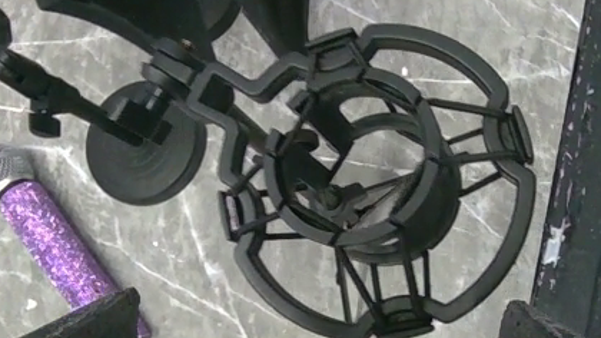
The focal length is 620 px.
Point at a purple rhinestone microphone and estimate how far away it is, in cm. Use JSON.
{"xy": [2, 168], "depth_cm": 54.8}
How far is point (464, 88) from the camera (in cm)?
50.8
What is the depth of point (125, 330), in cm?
14.1
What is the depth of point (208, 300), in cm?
53.2
